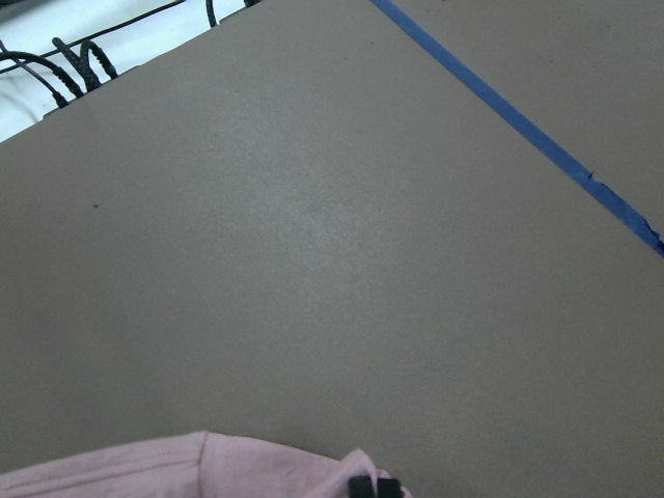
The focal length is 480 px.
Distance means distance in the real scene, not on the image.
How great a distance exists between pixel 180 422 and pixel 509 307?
156mm

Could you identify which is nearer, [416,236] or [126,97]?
[416,236]

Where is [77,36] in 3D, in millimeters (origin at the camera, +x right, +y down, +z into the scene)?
(-248, -204, 463)

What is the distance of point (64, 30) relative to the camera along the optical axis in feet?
1.538

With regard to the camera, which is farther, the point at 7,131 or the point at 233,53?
the point at 7,131

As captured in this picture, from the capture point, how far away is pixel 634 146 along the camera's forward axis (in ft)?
0.830

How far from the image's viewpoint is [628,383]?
20.3 centimetres

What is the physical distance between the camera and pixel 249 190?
259 millimetres

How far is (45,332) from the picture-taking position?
0.763 ft

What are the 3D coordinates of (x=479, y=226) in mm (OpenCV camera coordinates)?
(73, -10, 240)

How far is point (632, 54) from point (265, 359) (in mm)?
271

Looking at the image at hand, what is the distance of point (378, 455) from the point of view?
198 mm

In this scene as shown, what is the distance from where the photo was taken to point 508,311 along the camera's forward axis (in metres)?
0.220

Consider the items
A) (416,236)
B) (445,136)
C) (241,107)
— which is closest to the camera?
(416,236)

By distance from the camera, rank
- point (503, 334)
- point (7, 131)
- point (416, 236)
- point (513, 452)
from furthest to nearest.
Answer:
point (7, 131) → point (416, 236) → point (503, 334) → point (513, 452)

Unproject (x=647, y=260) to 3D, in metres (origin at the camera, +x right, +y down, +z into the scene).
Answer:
(0.148, 0.006, 0.225)

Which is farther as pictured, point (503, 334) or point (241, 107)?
point (241, 107)

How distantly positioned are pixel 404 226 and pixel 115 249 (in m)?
0.150

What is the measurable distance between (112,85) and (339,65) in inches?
5.63

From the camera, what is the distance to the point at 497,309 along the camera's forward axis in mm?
221

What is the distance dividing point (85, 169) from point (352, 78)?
0.538 feet

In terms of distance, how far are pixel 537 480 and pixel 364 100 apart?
0.210 metres

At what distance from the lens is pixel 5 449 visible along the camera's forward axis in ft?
0.687
